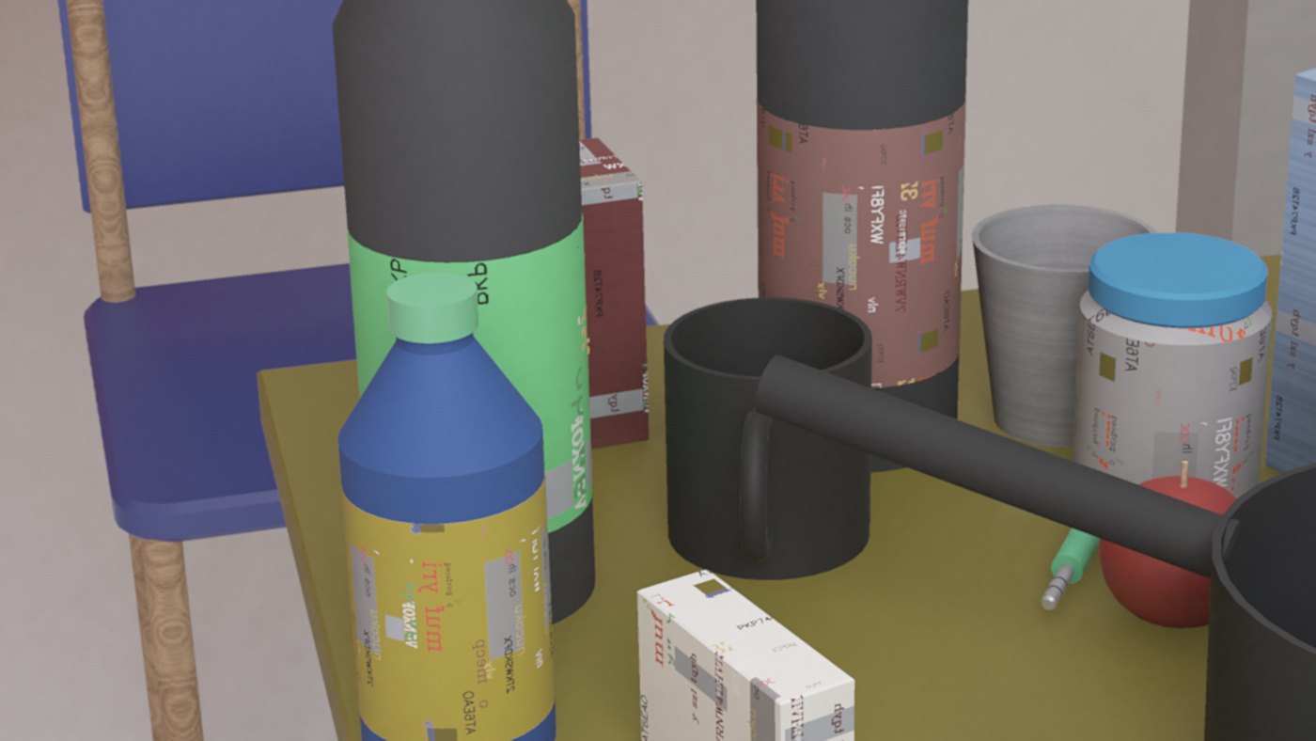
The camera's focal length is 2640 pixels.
Input: What depth would a depth sensor at the camera report for pixel [656, 286] (millimeters)?
Output: It's 3365 mm away.
Input: the depth at the jar at [1173, 360] (millimeters)?
Output: Roughly 1049 mm from the viewpoint.
Input: Of the two, the cup at [1039, 309] and pixel [334, 144], which one is farther back?
Output: Farther: pixel [334, 144]
Input: Determine the distance from pixel [529, 245] to the jar at [1173, 360]. (in millimeters)
Output: Roughly 271 mm in a straight line.
Input: Work out how far the plug at [1069, 565] is from the camera's viewpoint. (in millimeters)
Output: 1036 mm or so.
Input: From where this photo was taken, how far away is the mug at [752, 462] (millimeters)?
Output: It's roughly 995 mm from the lens.
